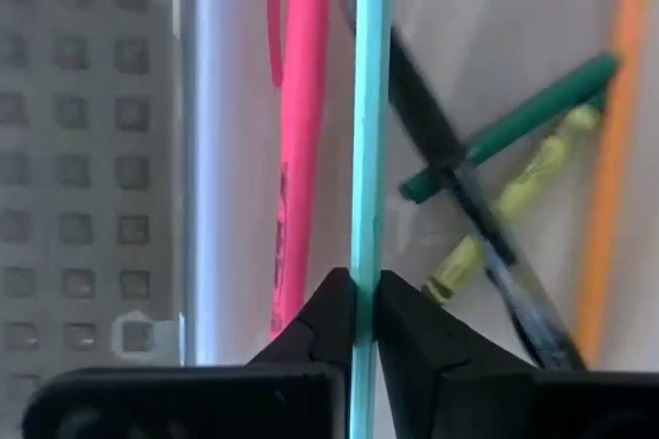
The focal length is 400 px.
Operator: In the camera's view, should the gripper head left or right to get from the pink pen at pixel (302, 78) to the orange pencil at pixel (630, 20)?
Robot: Right.
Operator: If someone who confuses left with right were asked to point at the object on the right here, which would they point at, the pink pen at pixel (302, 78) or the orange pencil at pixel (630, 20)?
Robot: The pink pen.
